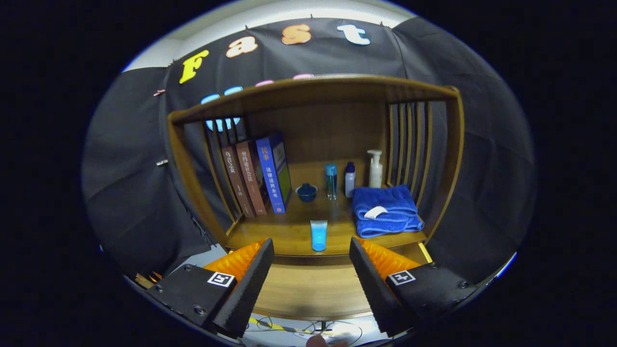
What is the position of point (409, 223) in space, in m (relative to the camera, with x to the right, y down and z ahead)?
(0.238, 0.123, 0.320)

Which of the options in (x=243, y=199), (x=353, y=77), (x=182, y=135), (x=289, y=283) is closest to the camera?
(x=353, y=77)

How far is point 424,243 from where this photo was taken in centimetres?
28.4

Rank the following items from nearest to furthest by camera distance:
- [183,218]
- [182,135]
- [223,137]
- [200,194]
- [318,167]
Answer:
1. [182,135]
2. [200,194]
3. [223,137]
4. [318,167]
5. [183,218]

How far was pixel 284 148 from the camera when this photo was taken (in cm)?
53.9

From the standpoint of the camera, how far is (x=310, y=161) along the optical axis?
0.571 meters

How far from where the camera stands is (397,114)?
43.1 centimetres

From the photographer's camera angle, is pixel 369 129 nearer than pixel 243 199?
No

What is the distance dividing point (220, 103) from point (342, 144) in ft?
1.396

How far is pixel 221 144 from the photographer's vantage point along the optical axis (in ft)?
1.213

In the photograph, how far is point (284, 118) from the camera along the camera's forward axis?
19.84 inches

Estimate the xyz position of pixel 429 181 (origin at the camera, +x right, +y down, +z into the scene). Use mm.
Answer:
(708, 10, 766)

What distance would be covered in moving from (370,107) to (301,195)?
423 millimetres

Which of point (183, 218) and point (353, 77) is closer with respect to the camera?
point (353, 77)

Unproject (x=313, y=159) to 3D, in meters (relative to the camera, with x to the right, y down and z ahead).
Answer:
(0.005, -0.086, 0.567)

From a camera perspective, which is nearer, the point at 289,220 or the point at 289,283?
the point at 289,283

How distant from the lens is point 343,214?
0.447 m

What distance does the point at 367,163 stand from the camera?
22.13 inches

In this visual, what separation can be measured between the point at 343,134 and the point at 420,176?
0.298 metres

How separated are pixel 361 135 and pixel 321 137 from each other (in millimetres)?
144

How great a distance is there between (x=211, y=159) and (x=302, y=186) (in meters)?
0.310

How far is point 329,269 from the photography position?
368 millimetres

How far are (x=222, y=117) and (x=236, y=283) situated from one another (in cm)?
45.4
